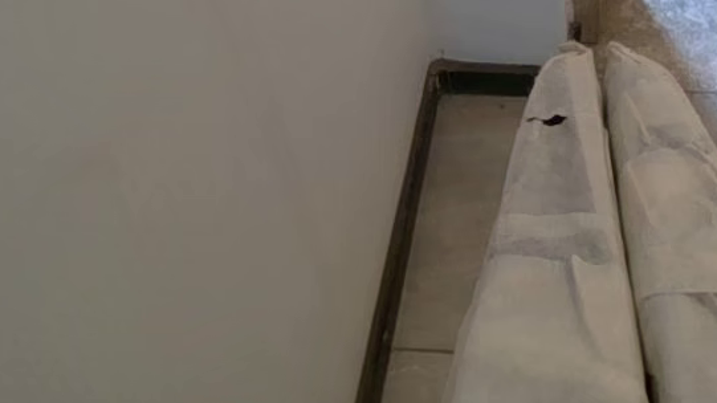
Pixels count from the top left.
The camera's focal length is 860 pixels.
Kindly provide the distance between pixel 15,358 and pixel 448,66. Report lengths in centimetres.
78
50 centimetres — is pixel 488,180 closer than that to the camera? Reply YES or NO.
NO
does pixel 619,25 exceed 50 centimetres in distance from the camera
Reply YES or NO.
YES
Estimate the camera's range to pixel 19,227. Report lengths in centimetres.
35
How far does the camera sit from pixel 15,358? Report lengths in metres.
0.35
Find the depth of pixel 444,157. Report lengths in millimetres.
1027
